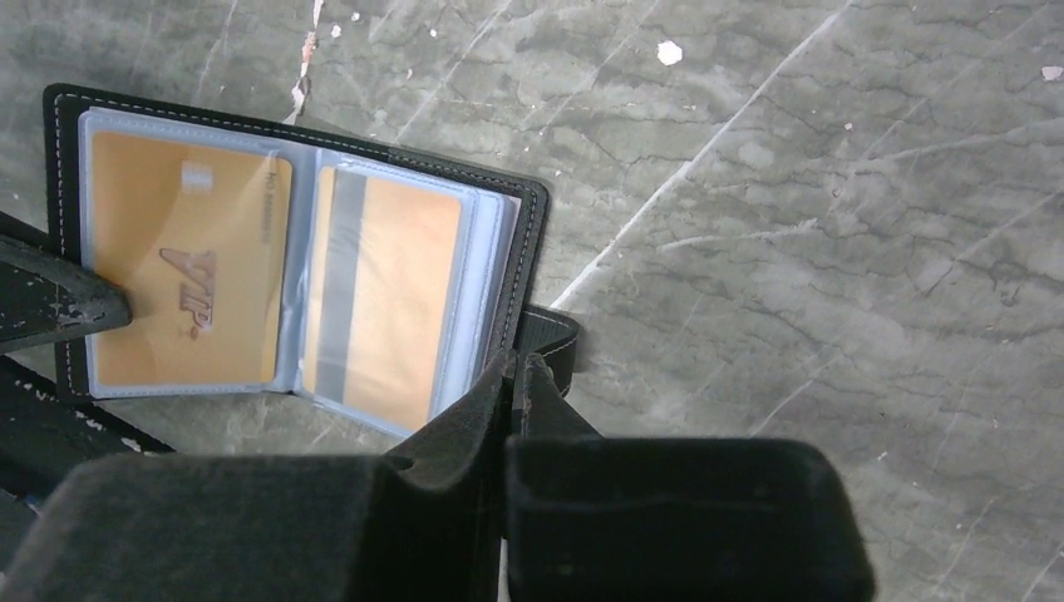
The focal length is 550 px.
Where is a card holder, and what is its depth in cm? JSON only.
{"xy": [315, 253], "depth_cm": 19.6}
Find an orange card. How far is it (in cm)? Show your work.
Location: (186, 232)
Edge pixels: (186, 385), (190, 143)
Apparent size = sqrt((190 - 186)^2 + (385 - 143)^2) = 242 px
Actual size: about 8.6 cm
Depth = focal length * actual size / apparent size = 550 * 8.6 / 242 = 19.5 cm
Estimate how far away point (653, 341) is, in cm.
18.1
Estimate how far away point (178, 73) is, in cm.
20.4
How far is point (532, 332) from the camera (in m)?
0.188
